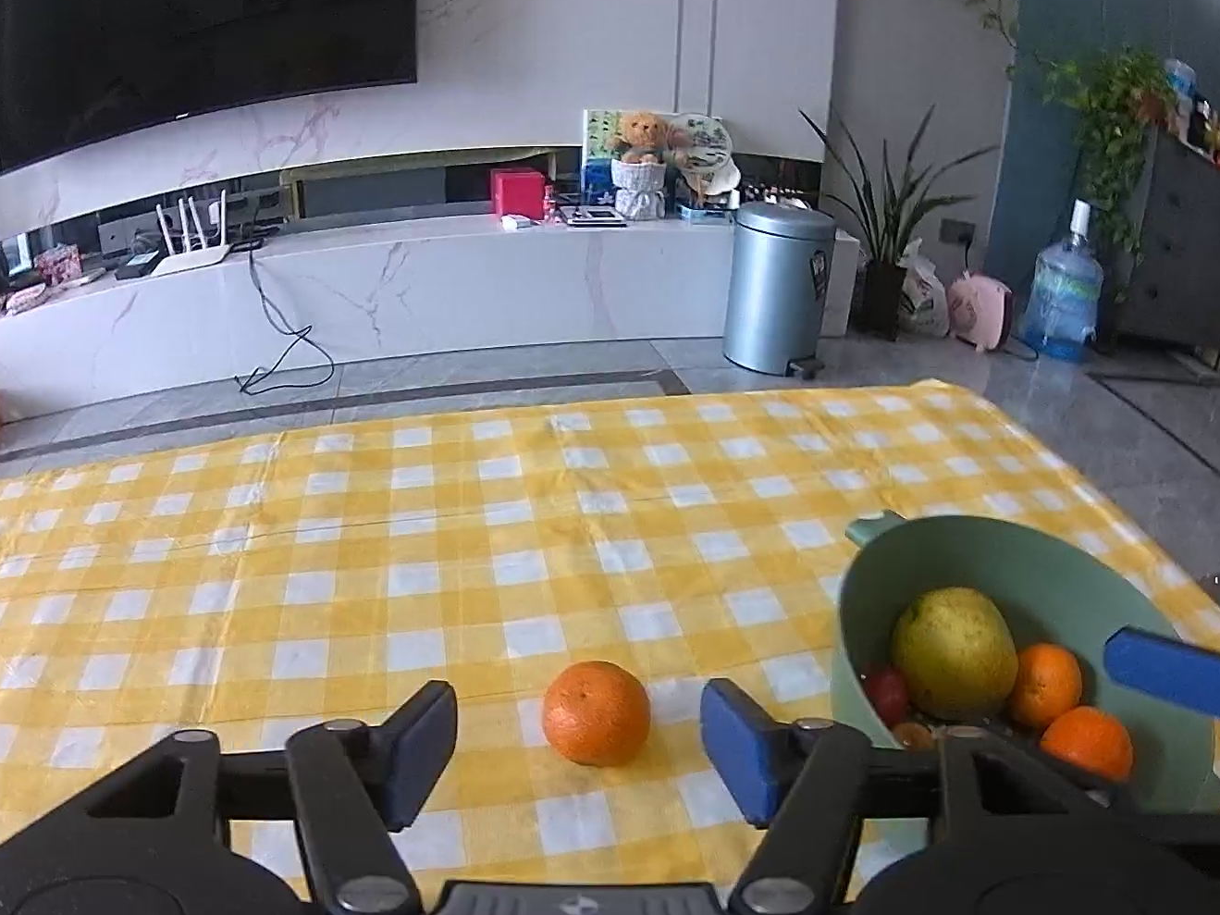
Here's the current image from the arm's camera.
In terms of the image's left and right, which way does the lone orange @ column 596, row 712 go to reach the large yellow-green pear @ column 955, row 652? right
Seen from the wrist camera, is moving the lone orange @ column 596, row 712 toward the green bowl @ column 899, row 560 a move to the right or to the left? right
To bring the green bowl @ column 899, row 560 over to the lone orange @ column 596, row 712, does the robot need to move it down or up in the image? down
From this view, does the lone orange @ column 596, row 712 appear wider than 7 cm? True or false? false
